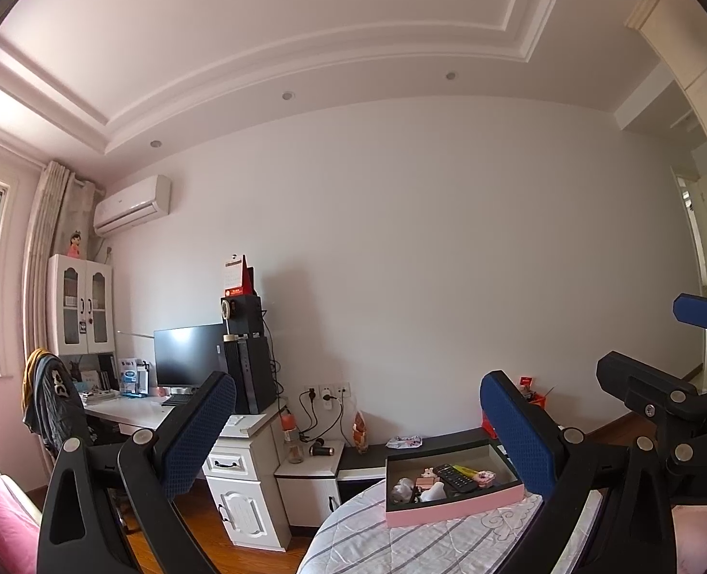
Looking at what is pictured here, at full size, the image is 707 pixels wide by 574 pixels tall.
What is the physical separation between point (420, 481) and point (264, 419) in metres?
0.918

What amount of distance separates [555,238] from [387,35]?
162.6 centimetres

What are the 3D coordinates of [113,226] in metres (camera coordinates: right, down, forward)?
(-1.948, -0.489, 1.783)

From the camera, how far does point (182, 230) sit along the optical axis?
1815mm

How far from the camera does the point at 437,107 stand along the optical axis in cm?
175.1

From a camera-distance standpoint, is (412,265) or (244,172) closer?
(412,265)

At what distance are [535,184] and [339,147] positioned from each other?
133.6cm

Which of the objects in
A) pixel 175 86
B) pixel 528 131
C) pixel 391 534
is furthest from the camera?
pixel 528 131

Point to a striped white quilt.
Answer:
(401, 548)

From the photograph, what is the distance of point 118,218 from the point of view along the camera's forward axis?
1743 millimetres

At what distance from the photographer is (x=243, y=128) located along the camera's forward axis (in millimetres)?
1872

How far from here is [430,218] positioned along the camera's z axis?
65.37 inches

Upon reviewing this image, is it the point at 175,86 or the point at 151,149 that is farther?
the point at 151,149

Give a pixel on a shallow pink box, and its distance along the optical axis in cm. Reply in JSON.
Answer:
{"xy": [454, 502], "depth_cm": 43.1}

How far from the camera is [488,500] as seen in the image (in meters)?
0.422

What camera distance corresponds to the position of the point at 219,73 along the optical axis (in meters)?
1.350

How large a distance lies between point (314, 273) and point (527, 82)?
2059 millimetres

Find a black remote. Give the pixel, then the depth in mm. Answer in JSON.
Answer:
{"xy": [455, 477], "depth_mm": 522}

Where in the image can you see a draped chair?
[55, 408]

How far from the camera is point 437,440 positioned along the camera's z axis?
144.0 cm

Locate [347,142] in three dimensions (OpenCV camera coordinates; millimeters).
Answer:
(-42, -946, 1774)
